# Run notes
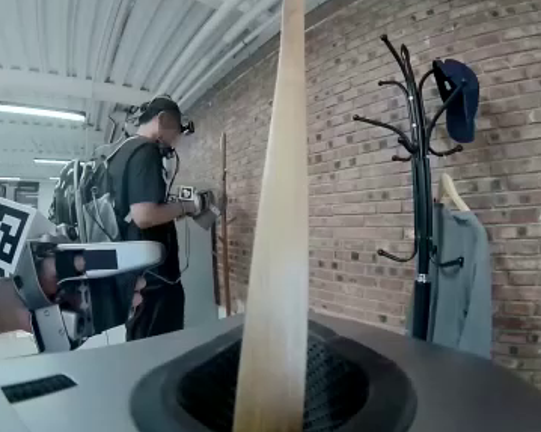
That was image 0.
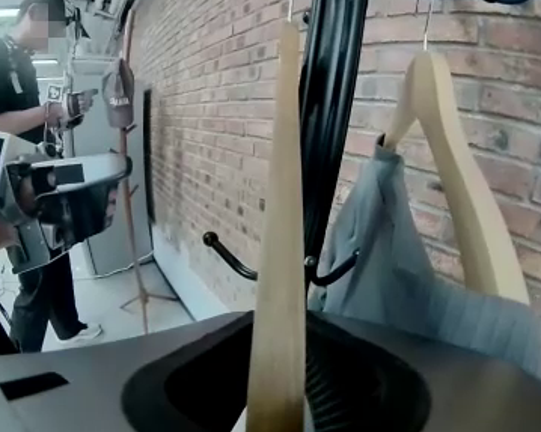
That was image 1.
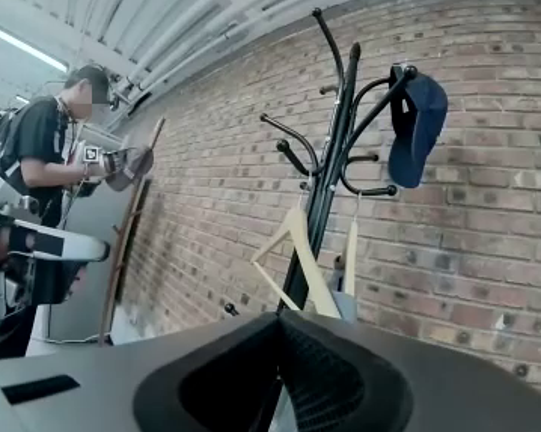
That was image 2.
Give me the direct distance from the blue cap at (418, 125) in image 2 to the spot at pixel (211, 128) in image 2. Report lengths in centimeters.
About 126.7 centimetres

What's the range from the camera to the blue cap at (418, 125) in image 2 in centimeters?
About 37.4 centimetres

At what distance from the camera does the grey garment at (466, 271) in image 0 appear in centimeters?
About 43.0 centimetres

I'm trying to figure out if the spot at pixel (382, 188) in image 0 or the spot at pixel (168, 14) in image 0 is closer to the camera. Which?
The spot at pixel (382, 188) in image 0

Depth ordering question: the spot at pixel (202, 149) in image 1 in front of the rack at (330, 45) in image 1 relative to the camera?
Nope

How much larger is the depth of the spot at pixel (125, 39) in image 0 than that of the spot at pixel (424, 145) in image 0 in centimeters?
About 112.7 centimetres

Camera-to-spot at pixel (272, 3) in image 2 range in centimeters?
About 104.4 centimetres

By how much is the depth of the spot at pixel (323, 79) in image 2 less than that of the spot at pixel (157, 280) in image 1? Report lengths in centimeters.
86.4 centimetres

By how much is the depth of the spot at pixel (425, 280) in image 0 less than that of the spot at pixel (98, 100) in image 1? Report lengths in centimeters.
64.4 centimetres

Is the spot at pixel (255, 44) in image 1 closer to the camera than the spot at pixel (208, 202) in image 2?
Yep

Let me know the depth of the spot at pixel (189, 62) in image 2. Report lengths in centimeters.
About 174.7 centimetres

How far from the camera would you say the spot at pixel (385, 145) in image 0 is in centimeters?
About 94.4 centimetres

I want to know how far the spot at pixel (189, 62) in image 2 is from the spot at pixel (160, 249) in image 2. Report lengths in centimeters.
About 163.6 centimetres

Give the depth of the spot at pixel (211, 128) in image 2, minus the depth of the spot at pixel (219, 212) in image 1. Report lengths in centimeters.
42.2 centimetres

